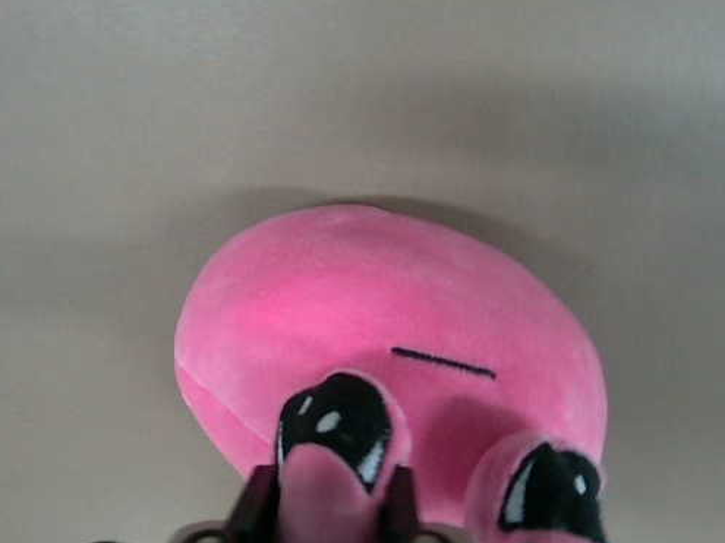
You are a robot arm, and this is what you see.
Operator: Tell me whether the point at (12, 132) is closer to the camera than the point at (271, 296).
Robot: No.
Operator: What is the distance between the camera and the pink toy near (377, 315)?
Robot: 0.186m.
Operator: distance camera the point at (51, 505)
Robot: 0.367m.
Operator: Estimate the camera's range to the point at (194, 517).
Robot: 0.369m.
